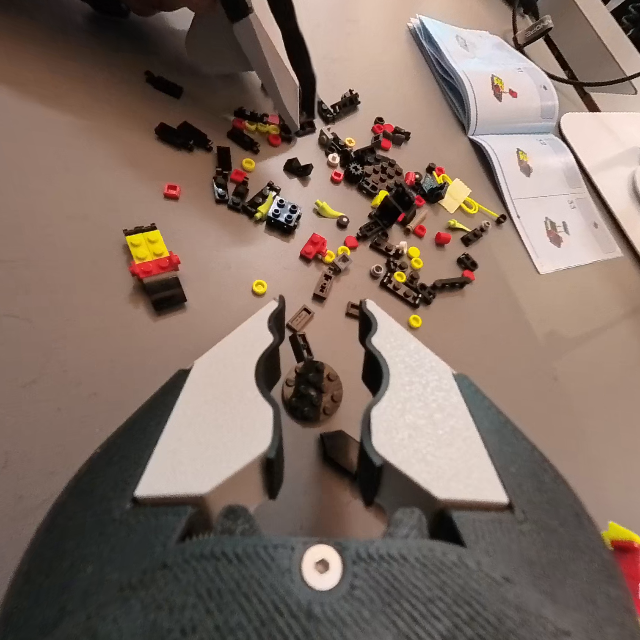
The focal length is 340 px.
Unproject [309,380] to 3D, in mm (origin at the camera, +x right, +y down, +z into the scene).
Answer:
(-6, 32, 175)

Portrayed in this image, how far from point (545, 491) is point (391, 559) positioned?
0.113 feet

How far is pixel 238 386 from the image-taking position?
8.7 centimetres

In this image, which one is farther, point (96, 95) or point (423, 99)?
point (423, 99)

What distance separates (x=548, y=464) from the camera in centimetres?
6.7

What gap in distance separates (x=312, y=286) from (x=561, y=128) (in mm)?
316

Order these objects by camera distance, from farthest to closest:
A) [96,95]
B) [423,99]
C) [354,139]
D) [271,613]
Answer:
[423,99] > [354,139] > [96,95] > [271,613]

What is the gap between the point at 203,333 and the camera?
17.4cm

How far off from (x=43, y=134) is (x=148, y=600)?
9.36 inches

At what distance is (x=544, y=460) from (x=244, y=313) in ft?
0.486

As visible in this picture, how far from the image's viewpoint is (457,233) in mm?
249

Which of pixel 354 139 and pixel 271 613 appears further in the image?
pixel 354 139

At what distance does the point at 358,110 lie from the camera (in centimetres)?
26.8

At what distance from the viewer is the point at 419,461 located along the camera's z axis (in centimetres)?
6.8

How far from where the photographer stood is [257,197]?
20.7cm

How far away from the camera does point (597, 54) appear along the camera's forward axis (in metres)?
0.417

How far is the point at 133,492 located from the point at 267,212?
0.567 ft

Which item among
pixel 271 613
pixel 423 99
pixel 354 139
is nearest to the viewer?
pixel 271 613

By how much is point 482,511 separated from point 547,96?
38.7 cm

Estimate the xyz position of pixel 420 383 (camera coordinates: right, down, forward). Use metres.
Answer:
(0.026, 0.017, 0.088)

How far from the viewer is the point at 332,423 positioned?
0.573ft

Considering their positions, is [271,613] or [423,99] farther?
[423,99]

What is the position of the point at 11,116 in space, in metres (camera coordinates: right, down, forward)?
(-0.167, -0.109, 0.190)
